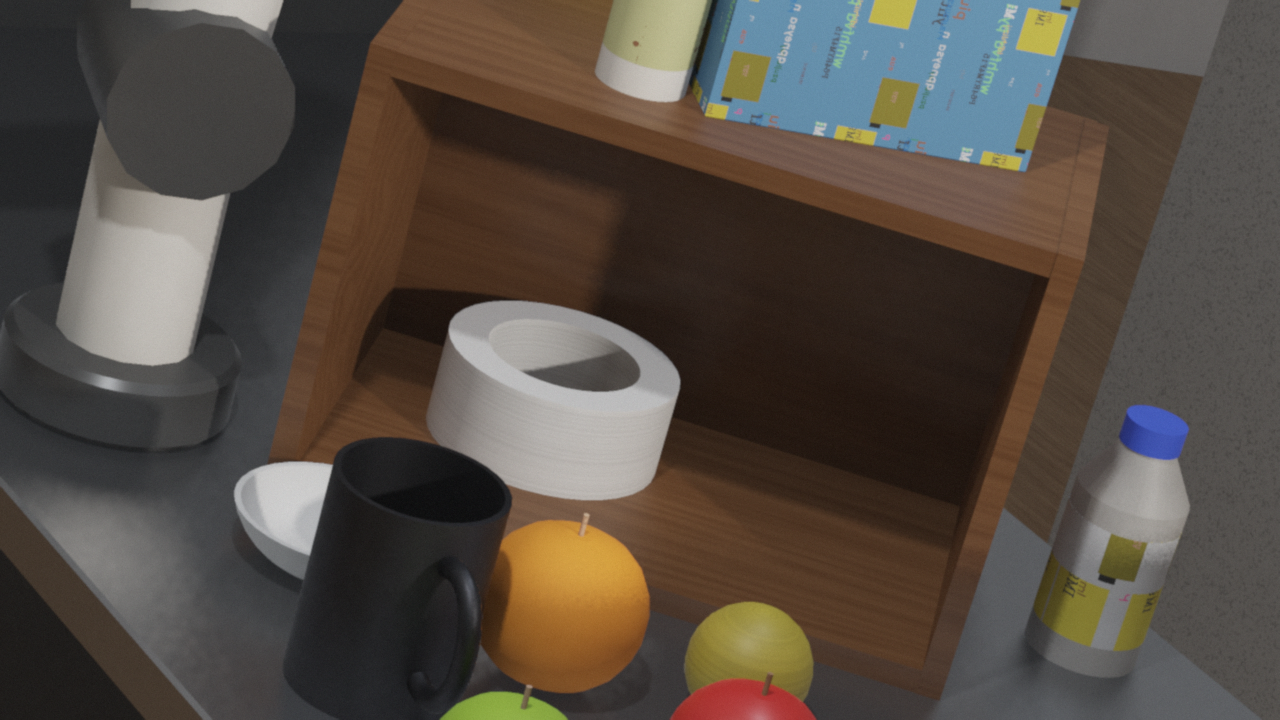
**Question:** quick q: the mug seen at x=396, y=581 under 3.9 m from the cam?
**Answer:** yep

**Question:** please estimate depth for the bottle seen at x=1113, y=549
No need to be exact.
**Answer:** ~1.9 m

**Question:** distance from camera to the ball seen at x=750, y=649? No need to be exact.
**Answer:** ~1.7 m

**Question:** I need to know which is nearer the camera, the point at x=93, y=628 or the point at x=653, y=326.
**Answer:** the point at x=93, y=628

